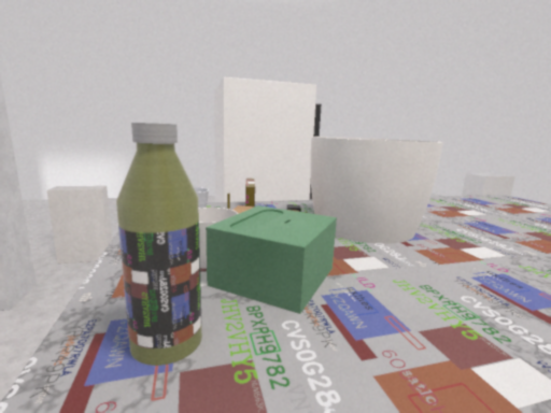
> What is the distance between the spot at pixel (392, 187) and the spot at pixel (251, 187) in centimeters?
28
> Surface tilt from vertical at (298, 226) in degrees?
90
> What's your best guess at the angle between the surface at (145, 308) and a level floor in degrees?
90
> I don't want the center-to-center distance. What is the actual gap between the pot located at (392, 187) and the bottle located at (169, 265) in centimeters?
29
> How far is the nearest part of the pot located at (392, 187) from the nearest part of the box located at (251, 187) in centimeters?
12
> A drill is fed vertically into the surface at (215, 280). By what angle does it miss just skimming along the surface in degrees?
0
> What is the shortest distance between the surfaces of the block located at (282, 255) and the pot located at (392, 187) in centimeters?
11
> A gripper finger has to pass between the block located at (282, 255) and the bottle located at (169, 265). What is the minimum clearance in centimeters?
6
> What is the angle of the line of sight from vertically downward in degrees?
76
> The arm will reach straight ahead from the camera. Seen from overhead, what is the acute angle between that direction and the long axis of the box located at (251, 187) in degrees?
5
